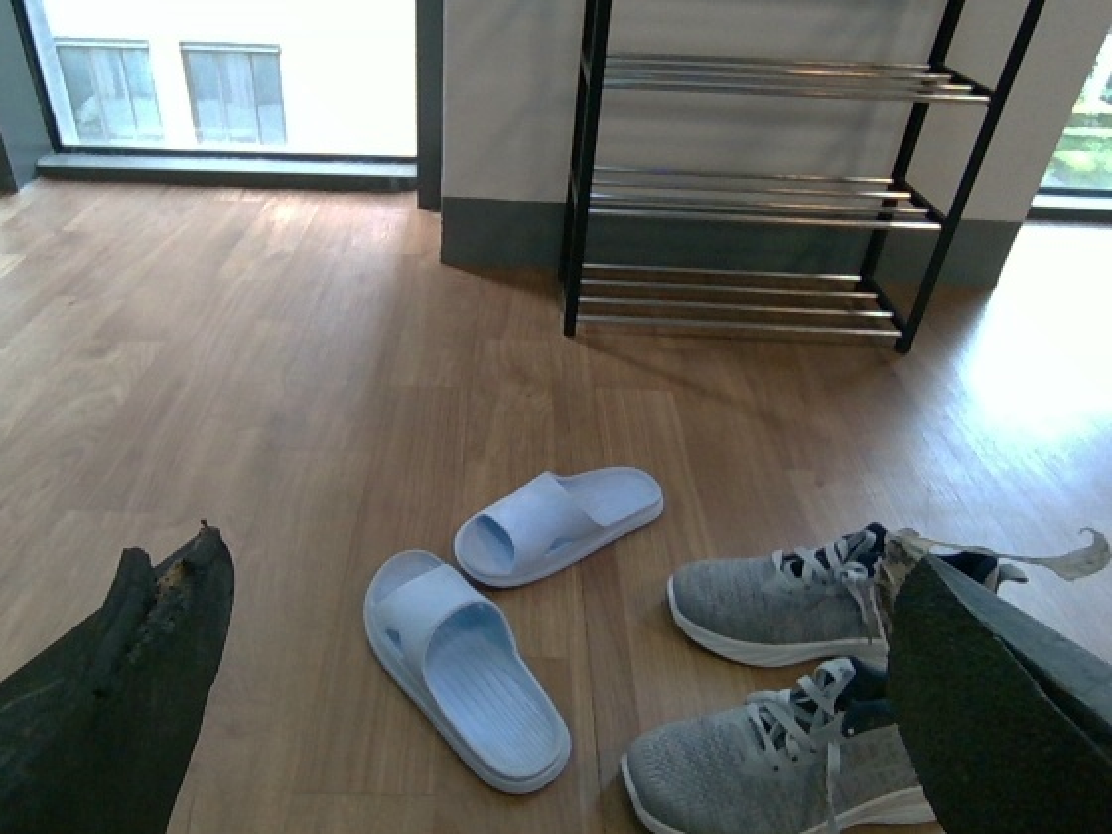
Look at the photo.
**What is the distance between the camera and the sneakers? Tell me briefly.**
The sneakers appear at a camera distance of 0.681 meters.

**For a two-finger grasp, how wide is the slide? Use a full sentence.**
To grasp the slide, the gripper must open about 0.095 meters.

**Next: overall length of the slide. Use a full sentence.**
The true length of the slide, not its pixel size, is 0.239 meters.

**Tell me the distance between the camera and the slide. Use a full sentence.**
As far as I can tell, the slide is 0.646 meters from the camera.

